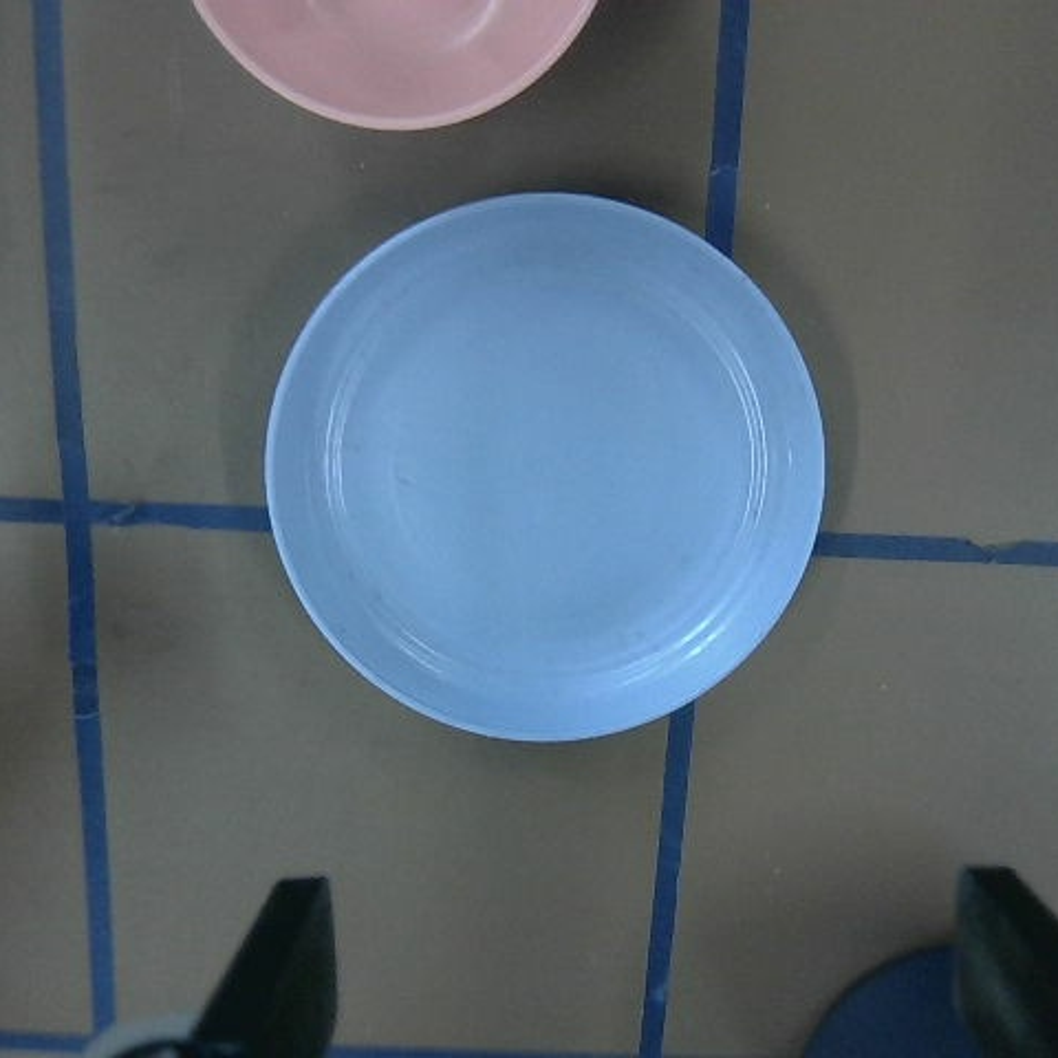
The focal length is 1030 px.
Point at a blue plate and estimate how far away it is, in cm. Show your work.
Position in the image: (545, 457)
Edge pixels: (267, 467), (823, 467)
Span in the image = 823 - 267 = 556 px
True span ~ 20.0 cm
Distance = focal length * true span / span in the image = 1030 * 20.0 / 556 = 37.1 cm
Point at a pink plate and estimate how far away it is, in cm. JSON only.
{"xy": [373, 65], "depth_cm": 34.0}
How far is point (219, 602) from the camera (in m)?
0.404
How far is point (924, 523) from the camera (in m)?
0.399
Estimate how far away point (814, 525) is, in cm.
37.4
